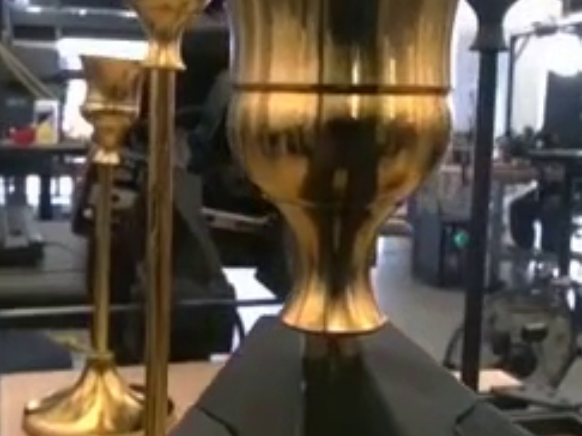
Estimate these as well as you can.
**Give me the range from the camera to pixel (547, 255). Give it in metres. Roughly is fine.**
4.97 metres.

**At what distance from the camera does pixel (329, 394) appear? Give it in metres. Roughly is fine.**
0.09 metres.

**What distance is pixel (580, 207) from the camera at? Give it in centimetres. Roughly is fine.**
485 centimetres.

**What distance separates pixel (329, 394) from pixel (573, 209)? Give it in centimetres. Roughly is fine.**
505 centimetres.

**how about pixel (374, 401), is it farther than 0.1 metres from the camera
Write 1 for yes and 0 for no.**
0

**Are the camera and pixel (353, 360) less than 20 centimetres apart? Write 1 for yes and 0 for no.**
1

